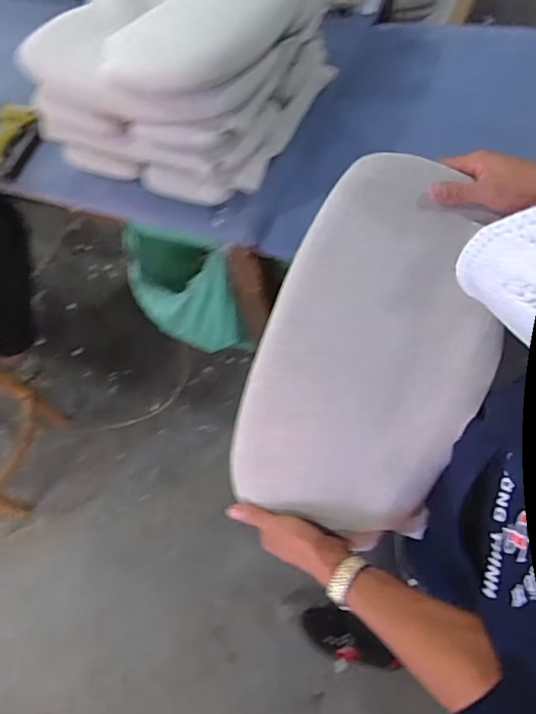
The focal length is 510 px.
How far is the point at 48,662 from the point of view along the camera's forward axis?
4.615 feet

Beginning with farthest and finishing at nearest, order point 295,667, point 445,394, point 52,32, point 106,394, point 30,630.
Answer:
1. point 106,394
2. point 30,630
3. point 295,667
4. point 52,32
5. point 445,394

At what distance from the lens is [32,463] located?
1595mm

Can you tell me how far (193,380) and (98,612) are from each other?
0.75m

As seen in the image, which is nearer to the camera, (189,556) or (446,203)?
(446,203)

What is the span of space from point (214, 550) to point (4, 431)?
0.85m

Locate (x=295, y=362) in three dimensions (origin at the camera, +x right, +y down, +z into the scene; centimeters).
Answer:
(2.9, 0.6, 54.2)

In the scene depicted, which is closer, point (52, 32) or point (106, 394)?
point (52, 32)

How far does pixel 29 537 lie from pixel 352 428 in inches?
54.48

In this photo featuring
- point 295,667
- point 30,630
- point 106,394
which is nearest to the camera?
point 295,667

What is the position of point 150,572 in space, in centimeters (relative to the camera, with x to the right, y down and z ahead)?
(-33.9, 62.1, 146.0)

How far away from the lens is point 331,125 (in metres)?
1.03

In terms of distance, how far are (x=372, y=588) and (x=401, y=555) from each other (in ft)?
0.77

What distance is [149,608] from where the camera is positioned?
141.5 centimetres

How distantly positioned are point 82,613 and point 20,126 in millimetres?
1296

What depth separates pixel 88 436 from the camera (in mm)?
1625

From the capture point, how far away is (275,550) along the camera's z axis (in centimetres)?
59.1

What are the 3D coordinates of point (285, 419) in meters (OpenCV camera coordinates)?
(0.020, 0.069, 0.555)

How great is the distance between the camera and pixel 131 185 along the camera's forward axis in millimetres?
999

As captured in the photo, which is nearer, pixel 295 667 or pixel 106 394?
pixel 295 667

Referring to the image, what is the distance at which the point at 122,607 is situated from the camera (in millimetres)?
1440

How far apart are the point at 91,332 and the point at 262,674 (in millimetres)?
1182

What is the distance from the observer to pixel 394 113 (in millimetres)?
1056
